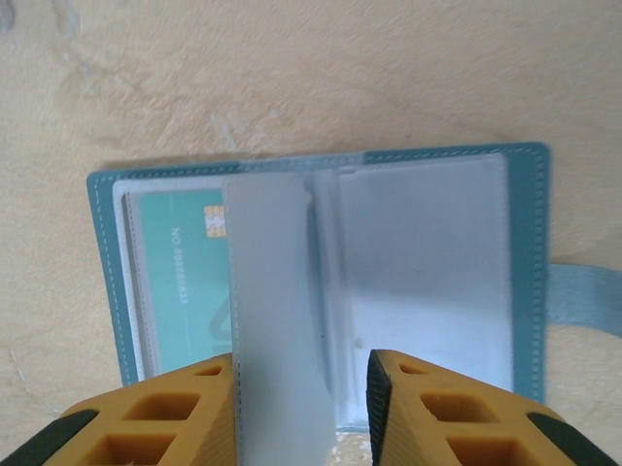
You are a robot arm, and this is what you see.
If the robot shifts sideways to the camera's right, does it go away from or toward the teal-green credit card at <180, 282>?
away from
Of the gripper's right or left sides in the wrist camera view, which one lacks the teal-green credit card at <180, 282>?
right
